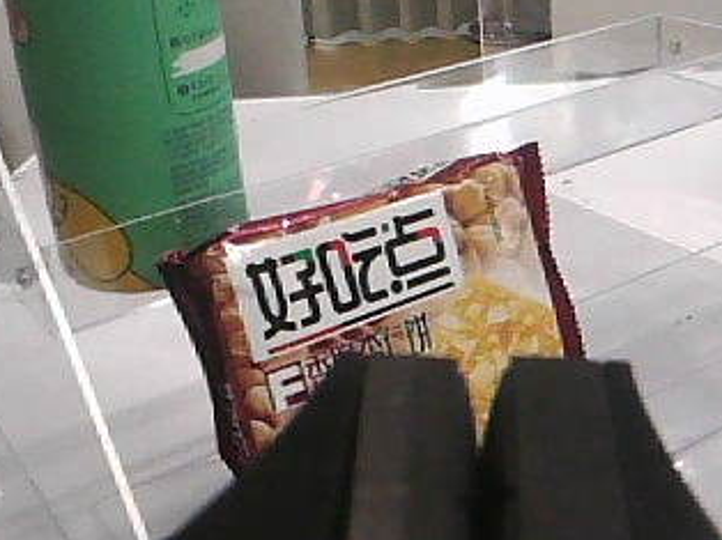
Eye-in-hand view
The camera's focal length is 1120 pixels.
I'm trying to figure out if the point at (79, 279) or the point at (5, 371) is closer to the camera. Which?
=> The point at (79, 279).
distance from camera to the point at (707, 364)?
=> 49.7 cm.
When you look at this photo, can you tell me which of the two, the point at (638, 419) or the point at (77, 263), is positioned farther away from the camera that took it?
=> The point at (77, 263).
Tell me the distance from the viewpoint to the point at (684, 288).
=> 56.4 cm.
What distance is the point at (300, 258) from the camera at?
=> 36.2 cm.
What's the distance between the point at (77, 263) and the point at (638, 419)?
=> 31.2 cm.
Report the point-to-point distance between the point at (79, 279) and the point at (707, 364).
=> 27.2 cm.
